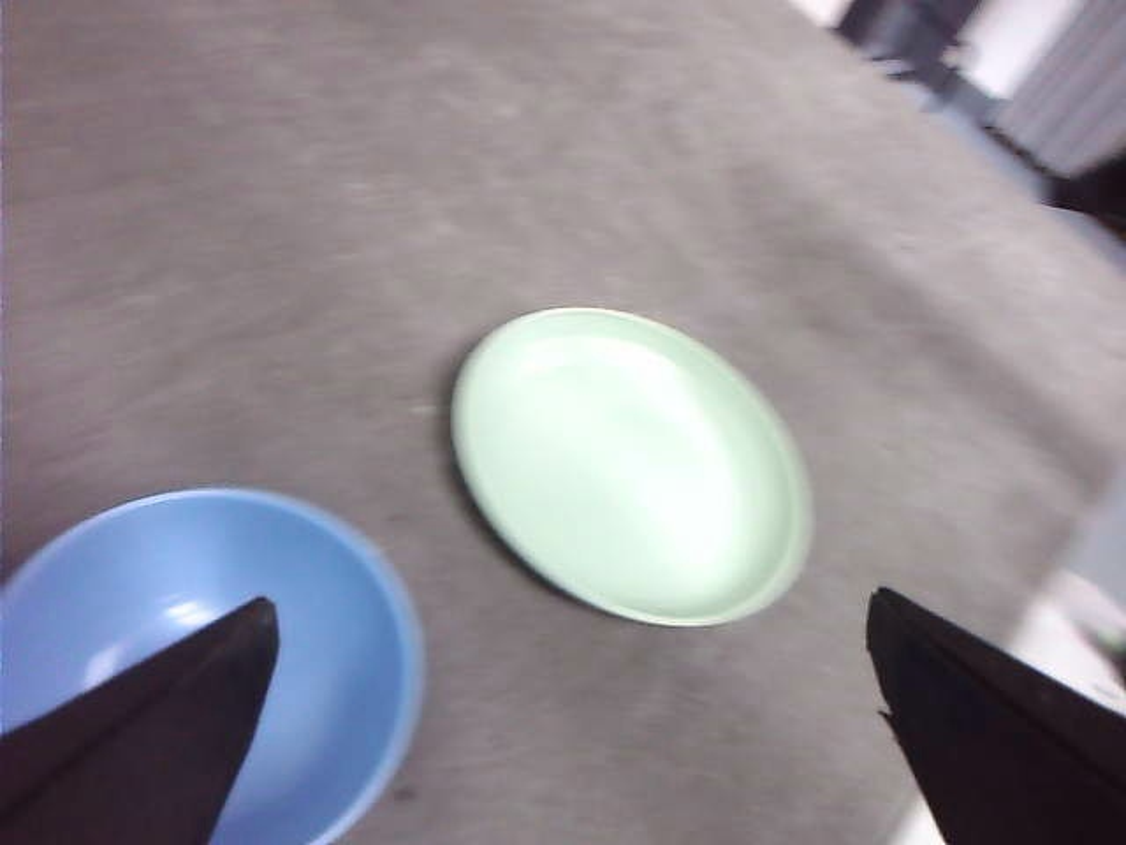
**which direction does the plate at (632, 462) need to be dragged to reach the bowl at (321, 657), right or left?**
Left

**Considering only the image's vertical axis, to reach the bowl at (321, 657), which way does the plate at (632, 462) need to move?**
Down

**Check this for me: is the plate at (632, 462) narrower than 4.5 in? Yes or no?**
No

